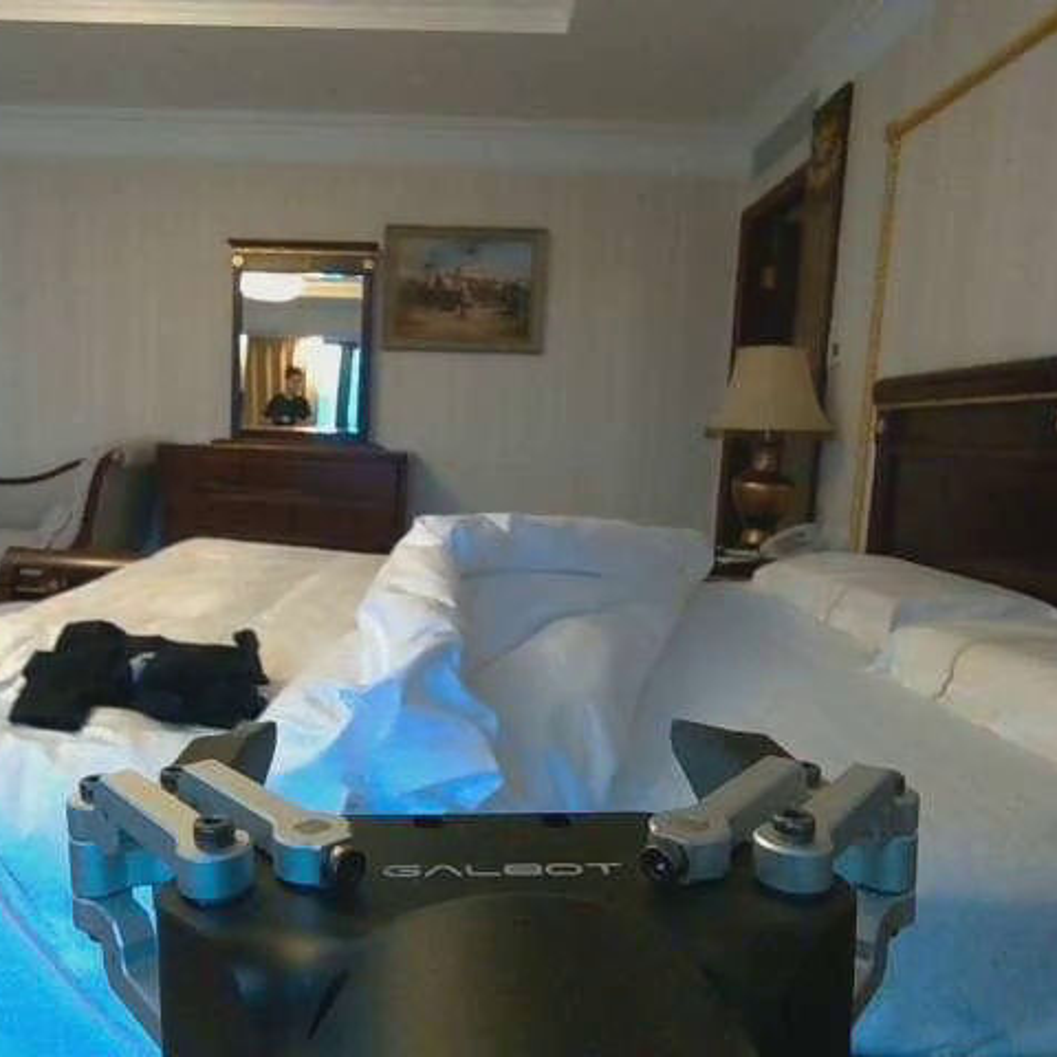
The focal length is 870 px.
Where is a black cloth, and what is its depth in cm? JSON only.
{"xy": [100, 666], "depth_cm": 111.1}
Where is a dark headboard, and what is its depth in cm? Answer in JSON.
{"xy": [1005, 456], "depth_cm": 197.4}
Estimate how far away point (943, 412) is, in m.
2.226
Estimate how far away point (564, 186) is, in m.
4.147
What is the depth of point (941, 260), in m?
2.357
